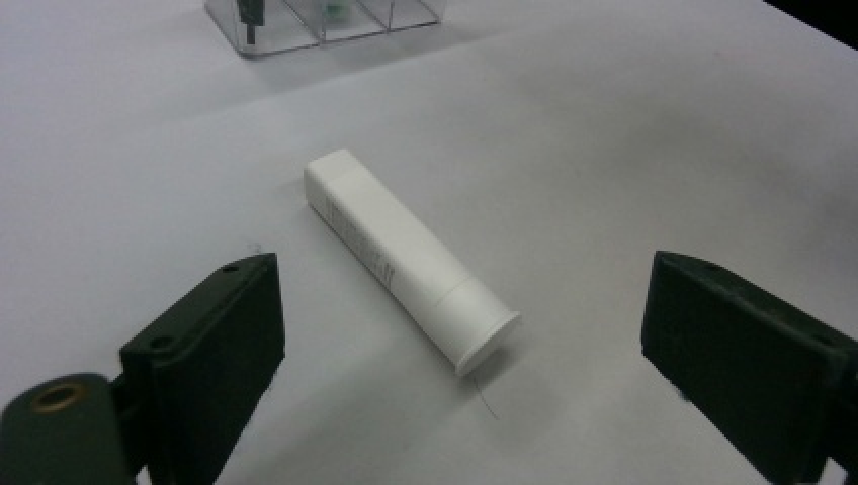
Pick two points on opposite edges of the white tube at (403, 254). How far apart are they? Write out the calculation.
Real size ≈ 2.4 cm
Edges: (378, 280), (428, 230)
Apparent size = √((428 − 378)² + (280 − 230)²) = 71 px
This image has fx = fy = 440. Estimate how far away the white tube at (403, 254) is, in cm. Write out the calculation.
Distance = focal length × real size ÷ apparent size = 440 × 2.4 ÷ 71 = 14.9 cm
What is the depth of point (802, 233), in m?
0.216
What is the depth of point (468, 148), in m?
0.205
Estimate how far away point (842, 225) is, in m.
0.226
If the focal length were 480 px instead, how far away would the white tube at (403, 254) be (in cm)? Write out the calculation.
Distance = focal length × real size ÷ apparent size = 480 × 2.4 ÷ 71 = 16.2 cm
